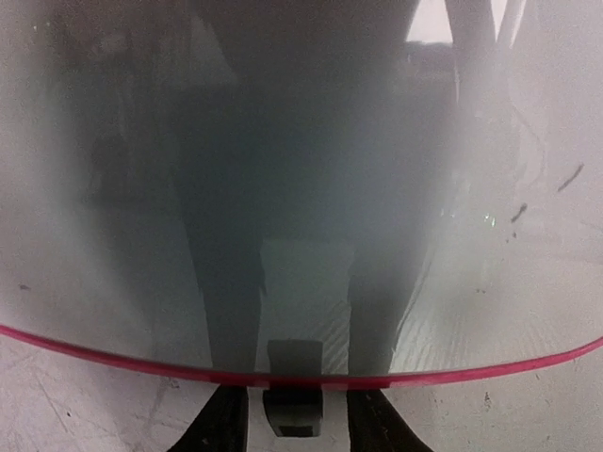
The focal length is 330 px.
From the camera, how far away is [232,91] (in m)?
0.071

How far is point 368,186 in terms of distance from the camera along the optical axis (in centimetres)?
7.8

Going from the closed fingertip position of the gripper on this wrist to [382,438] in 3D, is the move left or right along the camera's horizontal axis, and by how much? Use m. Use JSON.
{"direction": "right", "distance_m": 0.018}

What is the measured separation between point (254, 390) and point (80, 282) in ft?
0.226

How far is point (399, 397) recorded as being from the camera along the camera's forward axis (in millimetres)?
97

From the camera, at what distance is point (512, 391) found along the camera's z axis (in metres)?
0.095

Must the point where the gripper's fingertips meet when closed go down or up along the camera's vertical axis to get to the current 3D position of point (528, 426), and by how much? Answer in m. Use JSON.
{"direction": "down", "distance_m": 0.031}

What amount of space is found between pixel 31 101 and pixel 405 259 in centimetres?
12.0

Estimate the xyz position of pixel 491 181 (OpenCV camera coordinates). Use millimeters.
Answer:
(55, -13, 79)

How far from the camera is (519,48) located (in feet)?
0.207

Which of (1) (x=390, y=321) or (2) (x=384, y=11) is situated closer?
(2) (x=384, y=11)

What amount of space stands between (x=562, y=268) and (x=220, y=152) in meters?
0.115

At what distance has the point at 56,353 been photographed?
0.102 m

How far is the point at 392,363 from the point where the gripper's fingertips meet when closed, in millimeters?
30

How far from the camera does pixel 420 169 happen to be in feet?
0.255

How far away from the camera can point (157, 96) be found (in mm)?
72

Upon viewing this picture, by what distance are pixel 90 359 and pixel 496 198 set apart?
0.149 metres

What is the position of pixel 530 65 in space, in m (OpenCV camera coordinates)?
(0.065, -0.044, 0.065)

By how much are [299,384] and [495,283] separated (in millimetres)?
70

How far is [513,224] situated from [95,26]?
0.426 feet

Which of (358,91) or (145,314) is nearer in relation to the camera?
(358,91)

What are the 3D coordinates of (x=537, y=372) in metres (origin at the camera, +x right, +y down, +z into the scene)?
(0.097, 0.058, 0.095)

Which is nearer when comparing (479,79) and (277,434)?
(479,79)

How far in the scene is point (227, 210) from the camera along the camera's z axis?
8.0cm

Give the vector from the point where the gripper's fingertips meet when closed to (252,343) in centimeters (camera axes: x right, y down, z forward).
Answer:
(-1.5, -1.6, 0.0)
